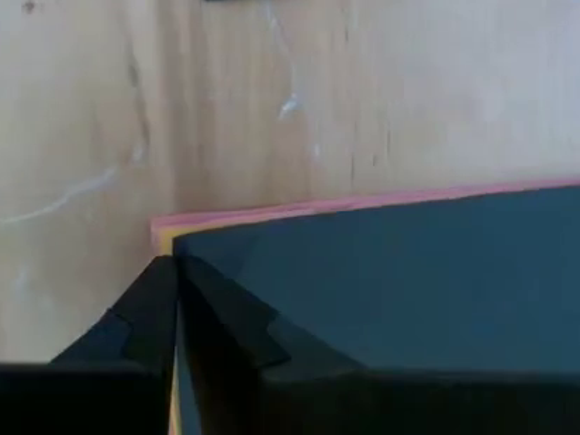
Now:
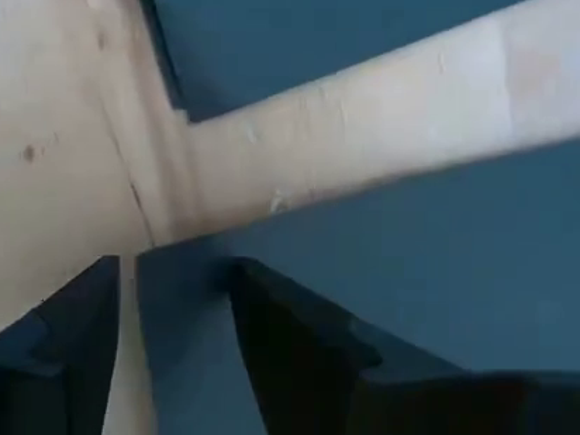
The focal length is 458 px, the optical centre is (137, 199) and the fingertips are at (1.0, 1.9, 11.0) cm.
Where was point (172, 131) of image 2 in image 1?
[183, 7]
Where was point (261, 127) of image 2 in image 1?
[288, 20]
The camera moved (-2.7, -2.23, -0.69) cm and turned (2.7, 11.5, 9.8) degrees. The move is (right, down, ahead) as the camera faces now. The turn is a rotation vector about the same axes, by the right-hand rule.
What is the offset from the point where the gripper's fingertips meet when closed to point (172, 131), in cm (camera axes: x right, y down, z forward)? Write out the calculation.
In image 1: (183, 7)
Lens distortion: small
Without the rotation = (183, 7) rotated by (-2.7, -11.5, -9.8) degrees = (60, 33)
Parallax in x = 60 − 172 = -112 px
Pixels from centre = 60 − 137 = -77 px
Depth = (focal length × move right − pixels from centre × move ahead) / parallax = (458 × (-2.7) − (-77) × (-0.69)) / (-112) = (-1236.6 − 53.13) / (-112) = -1289.73 / (-112) = 11.5 cm
Right of the camera = (x − centre x) × depth / focal length = (172 − 137) × 11.5 / 458 = 0.9 cm
Down from the camera = (y − centre y) × depth / focal length = (131 − 199) × 11.5 / 458 = -1.7 cm
From the fingertips = (right, down, depth) − fingertips = (0.9, -1.7, 11.5) − (1.0, 1.9, 11.0) = (-0.1, -3.6, 0.5) cm
If I closed now, would that point be between the fingertips? no
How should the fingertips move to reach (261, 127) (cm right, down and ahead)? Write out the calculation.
In image 1: (288, 20)
Lens distortion: small
Without the rotation = (288, 20) rotated by (-2.7, -11.5, -9.8) degrees = (161, 36)
Parallax in x = 161 − 261 = -100 px
Pixels from centre = 161 − 137 = 24 px
Depth = (focal length × move right − pixels from centre × move ahead) / parallax = (458 × (-2.7) − 24 × (-0.69)) / (-100) = (-1236.6 − (-16.56)) / (-100) = -1220.04 / (-100) = 12.2 cm
Right of the camera = (x − centre x) × depth / focal length = (261 − 137) × 12.2 / 458 = 3.3 cm
Down from the camera = (y − centre y) × depth / focal length = (127 − 199) × 12.2 / 458 = -1.9 cm
From the fingertips = (right, down, depth) − fingertips = (3.3, -1.9, 12.2) − (1.0, 1.9, 11.0) = (2.3, -3.8, 1.2) cm
If I closed now, would that point be between the fingertips? no
